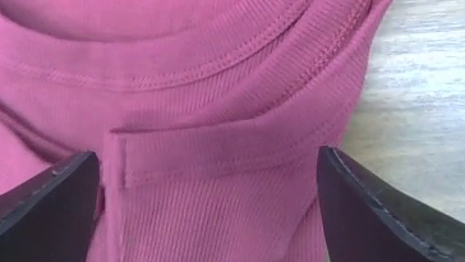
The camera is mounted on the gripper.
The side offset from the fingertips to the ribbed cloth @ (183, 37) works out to 1 centimetre to the left.
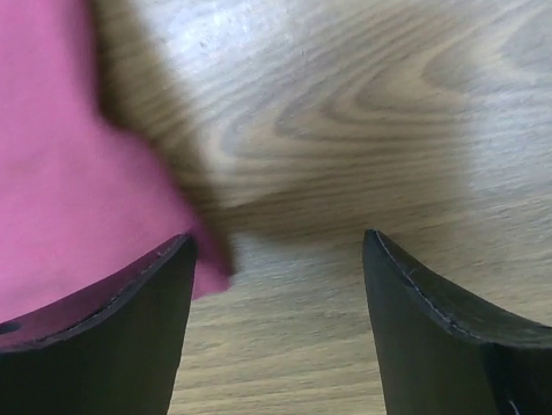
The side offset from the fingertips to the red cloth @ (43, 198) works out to 9 centimetres to the left.
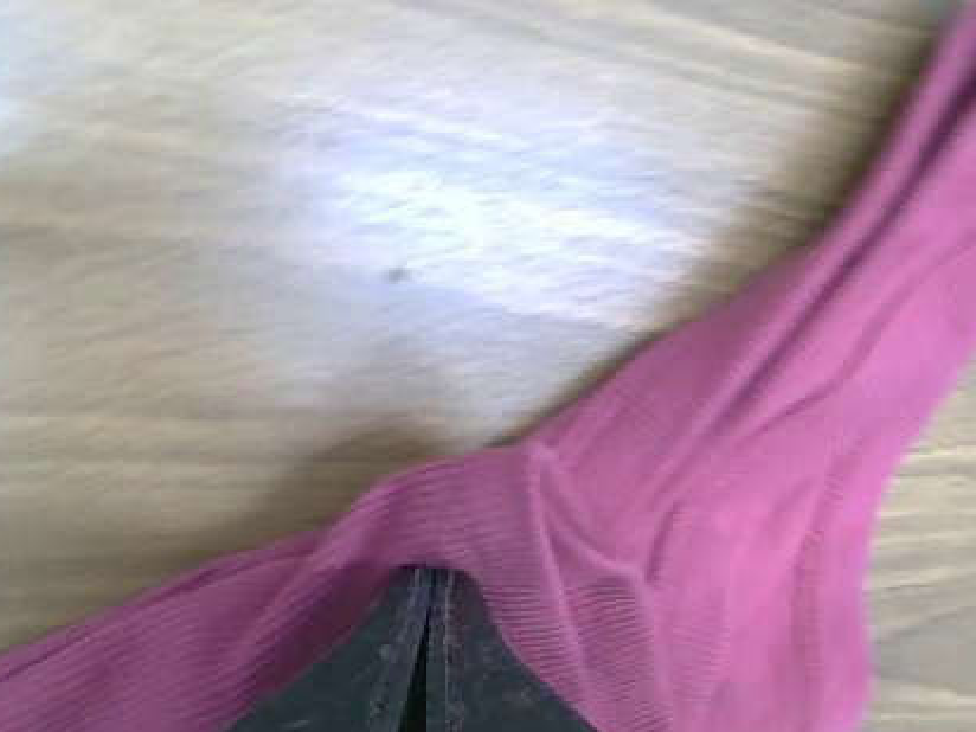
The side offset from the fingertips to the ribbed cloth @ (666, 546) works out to 4 centimetres to the right.
